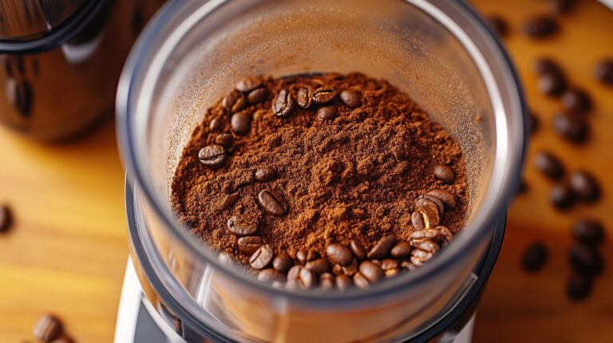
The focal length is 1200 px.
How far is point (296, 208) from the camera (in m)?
0.262
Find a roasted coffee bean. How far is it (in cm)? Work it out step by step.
Location: (571, 128)
Edges: (553, 119), (587, 136)
Size in the image = √((587 - 553)² + (136 - 119)²) = 38 px
Actual size ≈ 1.1 cm
Distance = focal length · actual size / size in the image = 1200 · 1.1 / 38 = 34.7 cm
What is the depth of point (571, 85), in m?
0.352
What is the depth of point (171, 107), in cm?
27.1
